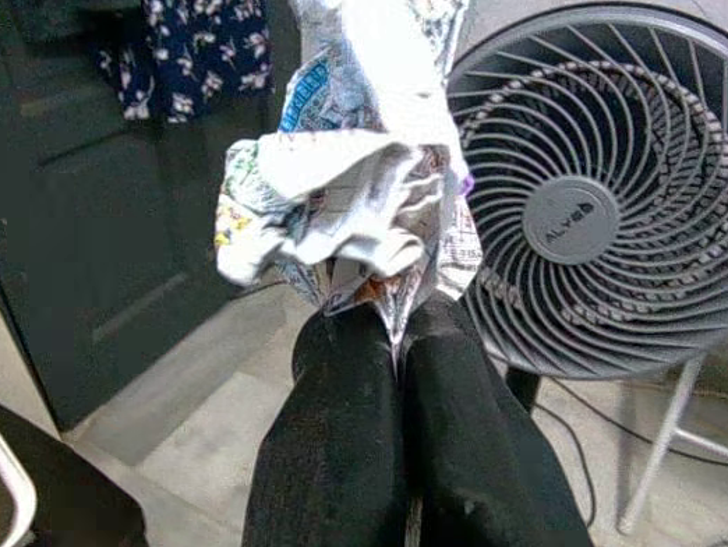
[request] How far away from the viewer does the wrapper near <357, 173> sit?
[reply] 8 cm
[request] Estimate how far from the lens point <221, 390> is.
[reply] 109 cm
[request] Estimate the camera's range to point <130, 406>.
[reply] 105 cm
